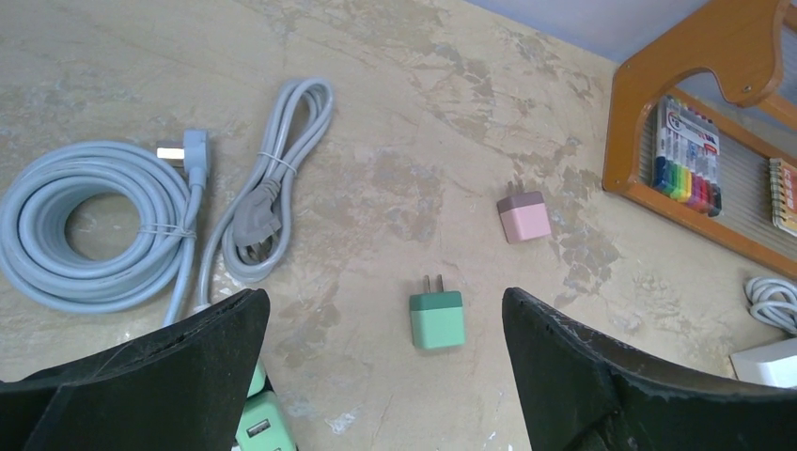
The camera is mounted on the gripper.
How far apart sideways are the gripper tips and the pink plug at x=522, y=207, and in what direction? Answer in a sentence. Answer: Centering the tool tip on the pink plug at x=522, y=207 calls for a sideways translation of 122 mm right.
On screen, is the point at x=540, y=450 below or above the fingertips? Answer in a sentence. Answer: In the image, the point at x=540, y=450 is below the fingertips.
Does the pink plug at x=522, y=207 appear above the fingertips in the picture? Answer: Yes.
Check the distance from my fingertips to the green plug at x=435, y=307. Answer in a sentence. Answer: Right now, the green plug at x=435, y=307 is 196 mm from the gripper tips.
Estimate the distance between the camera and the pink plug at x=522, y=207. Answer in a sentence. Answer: In this image, the depth of the pink plug at x=522, y=207 is roughly 392 mm.
